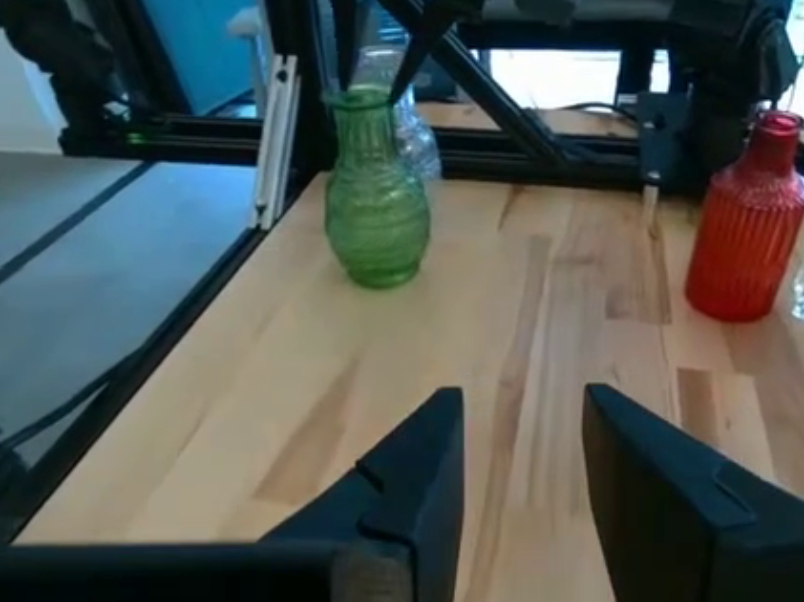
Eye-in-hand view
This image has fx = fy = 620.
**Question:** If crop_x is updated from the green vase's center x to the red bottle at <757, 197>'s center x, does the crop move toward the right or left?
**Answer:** right

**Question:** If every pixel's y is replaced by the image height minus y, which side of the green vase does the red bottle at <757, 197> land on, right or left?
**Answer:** right

